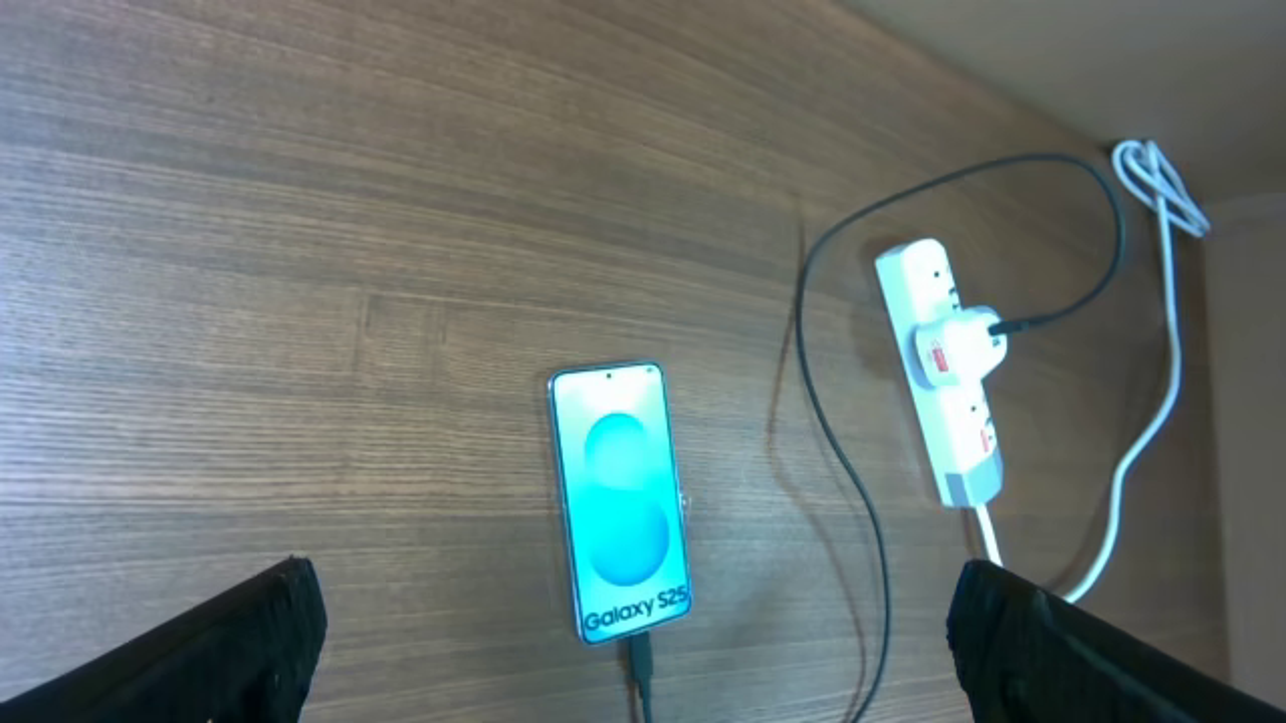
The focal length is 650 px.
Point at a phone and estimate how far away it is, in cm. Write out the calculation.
Pixel: (613, 442)
Endpoints: (604, 367), (637, 632)
Size in pixels = √((637 - 604)² + (632 - 367)²) = 267 px
Actual size ≈ 14.7 cm
Distance from the camera = focal length × actual size / size in pixels = 650 × 14.7 / 267 = 35.8 cm
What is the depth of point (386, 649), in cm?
29.9
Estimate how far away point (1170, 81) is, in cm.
59.1
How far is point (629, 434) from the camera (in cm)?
36.6
